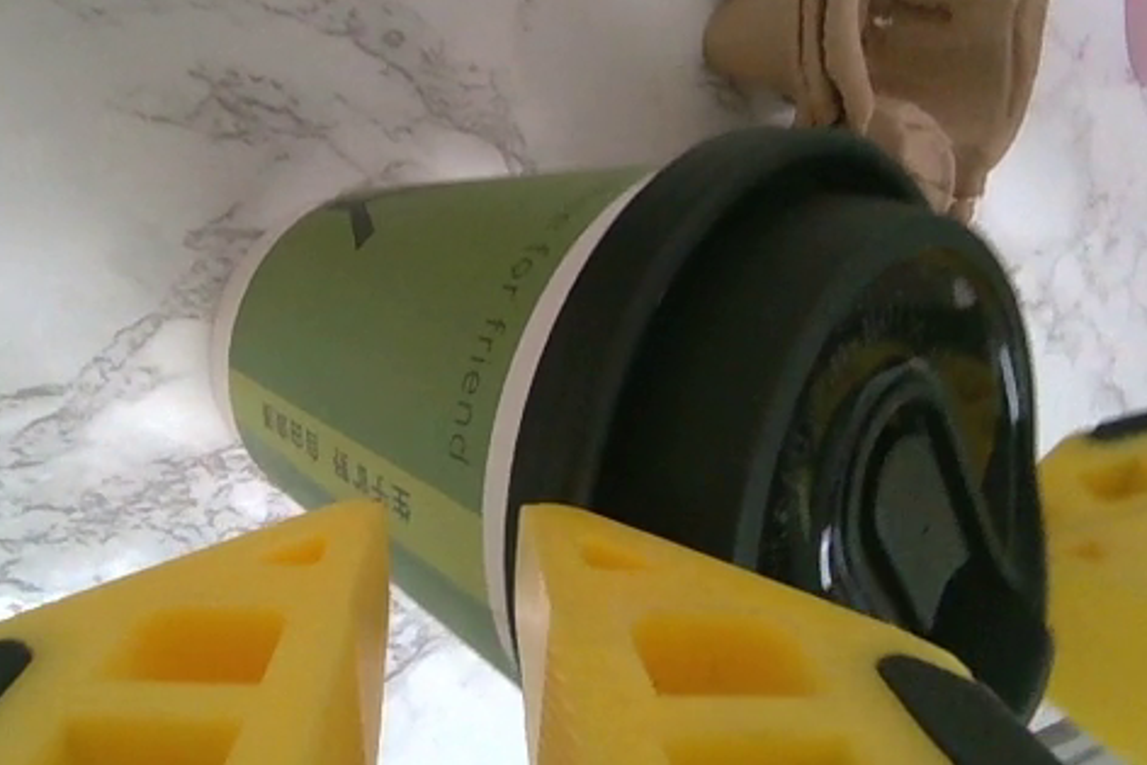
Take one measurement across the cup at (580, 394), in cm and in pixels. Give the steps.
Real size ≈ 13.7 cm
Opposite edges: (213, 368), (1032, 427)
Size in pixels = √((1032 - 213)² + (427 - 368)²) = 821 px
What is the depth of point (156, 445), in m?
0.181
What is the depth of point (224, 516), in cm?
19.1
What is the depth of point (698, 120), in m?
0.274
